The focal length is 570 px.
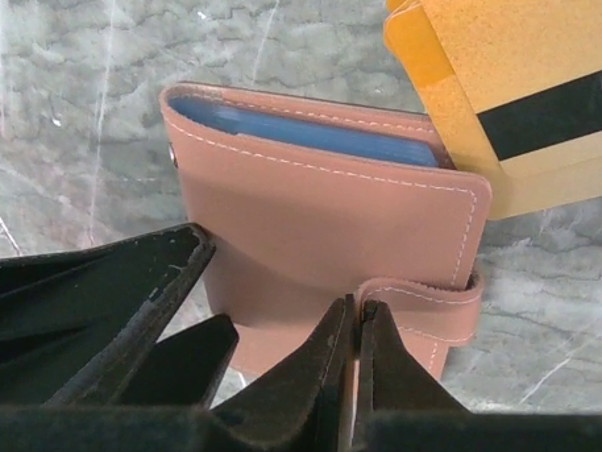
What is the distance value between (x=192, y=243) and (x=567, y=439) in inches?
5.19

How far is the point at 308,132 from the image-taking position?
0.137 m

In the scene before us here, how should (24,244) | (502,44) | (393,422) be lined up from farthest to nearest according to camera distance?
(24,244) > (502,44) > (393,422)

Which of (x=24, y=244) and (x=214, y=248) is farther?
(x=24, y=244)

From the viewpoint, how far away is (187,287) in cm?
14.7

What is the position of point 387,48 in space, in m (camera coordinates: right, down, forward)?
(0.018, -0.036, 0.115)

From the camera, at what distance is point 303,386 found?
0.086m

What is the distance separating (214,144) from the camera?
0.142 metres

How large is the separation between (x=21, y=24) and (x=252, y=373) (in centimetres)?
12.5

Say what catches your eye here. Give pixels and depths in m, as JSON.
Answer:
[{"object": "marble table", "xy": [12, 83], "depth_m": 0.167}, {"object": "tan-brown card holder", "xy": [322, 222], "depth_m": 0.146}]

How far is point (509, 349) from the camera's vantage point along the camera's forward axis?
0.563 feet

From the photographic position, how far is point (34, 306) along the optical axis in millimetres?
140

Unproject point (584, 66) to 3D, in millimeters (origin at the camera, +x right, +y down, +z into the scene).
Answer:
(53, -30, 101)

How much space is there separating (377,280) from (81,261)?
7.4 centimetres

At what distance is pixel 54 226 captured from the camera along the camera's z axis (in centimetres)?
20.8

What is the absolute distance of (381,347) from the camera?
0.342 feet

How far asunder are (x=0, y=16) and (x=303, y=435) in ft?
0.451

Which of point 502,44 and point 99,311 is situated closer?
point 502,44
